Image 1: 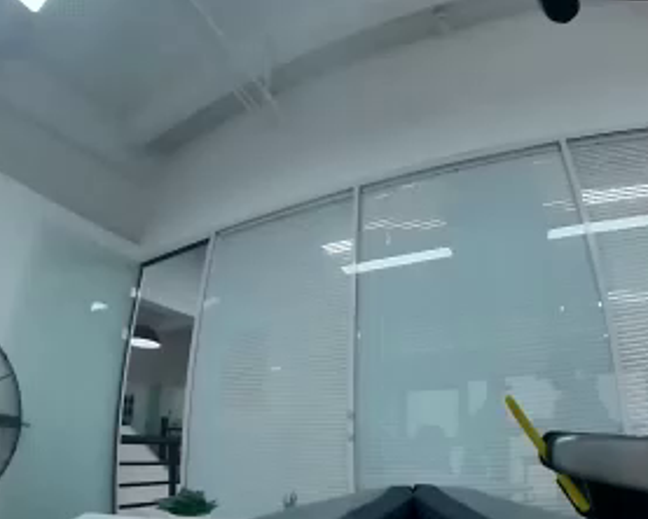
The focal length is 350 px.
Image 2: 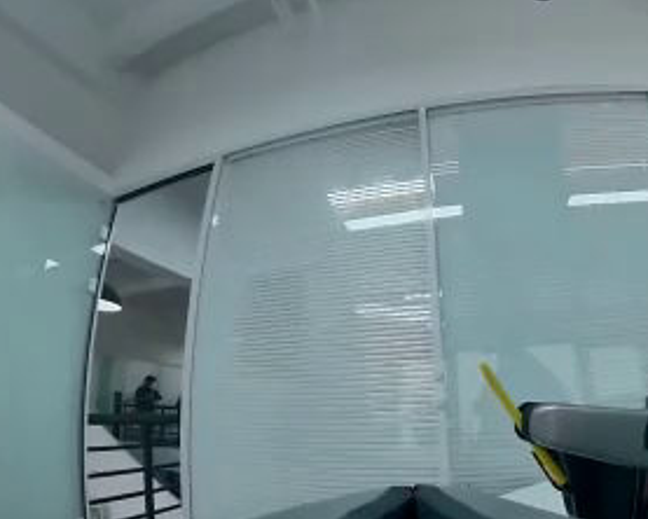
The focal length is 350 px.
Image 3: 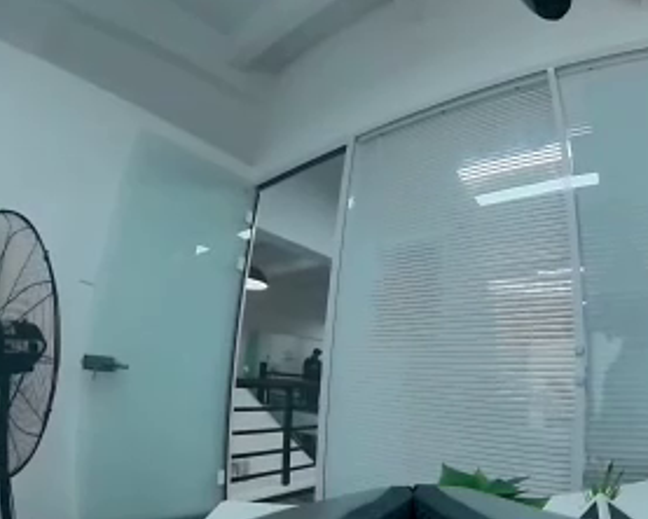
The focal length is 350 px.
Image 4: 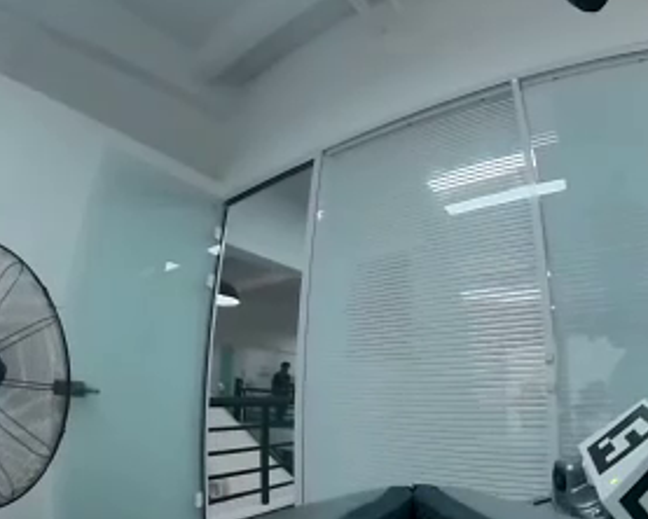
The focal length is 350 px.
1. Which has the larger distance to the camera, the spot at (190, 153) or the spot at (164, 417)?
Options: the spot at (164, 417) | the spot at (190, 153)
the spot at (190, 153)
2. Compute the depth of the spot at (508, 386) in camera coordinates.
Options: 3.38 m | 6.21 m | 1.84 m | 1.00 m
1.00 m
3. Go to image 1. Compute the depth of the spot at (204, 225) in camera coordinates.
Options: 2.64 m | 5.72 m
2.64 m
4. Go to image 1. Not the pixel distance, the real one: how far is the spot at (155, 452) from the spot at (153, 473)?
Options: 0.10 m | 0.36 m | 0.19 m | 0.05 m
0.36 m
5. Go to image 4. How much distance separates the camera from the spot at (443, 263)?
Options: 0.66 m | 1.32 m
1.32 m
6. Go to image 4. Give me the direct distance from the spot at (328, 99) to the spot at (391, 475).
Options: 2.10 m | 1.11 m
2.10 m
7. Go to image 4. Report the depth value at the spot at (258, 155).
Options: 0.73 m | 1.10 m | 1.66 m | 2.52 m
2.52 m
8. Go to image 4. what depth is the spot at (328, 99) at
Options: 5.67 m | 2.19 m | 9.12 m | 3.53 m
2.19 m
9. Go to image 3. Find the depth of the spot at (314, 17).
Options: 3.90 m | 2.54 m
2.54 m
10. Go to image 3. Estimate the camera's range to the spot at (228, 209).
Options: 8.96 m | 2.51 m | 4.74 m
2.51 m
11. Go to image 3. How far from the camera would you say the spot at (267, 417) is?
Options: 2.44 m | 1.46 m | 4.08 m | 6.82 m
2.44 m
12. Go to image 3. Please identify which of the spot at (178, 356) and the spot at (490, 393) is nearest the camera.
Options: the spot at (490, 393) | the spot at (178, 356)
the spot at (490, 393)
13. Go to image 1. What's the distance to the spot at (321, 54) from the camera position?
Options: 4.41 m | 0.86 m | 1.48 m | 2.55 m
2.55 m
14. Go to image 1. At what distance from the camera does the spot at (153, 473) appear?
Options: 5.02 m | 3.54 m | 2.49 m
2.49 m
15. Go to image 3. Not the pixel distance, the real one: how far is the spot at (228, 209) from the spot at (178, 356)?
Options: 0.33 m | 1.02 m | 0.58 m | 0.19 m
1.02 m
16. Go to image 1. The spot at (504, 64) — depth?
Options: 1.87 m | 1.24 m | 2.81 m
1.87 m
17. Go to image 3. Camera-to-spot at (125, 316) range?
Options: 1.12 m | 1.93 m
1.93 m
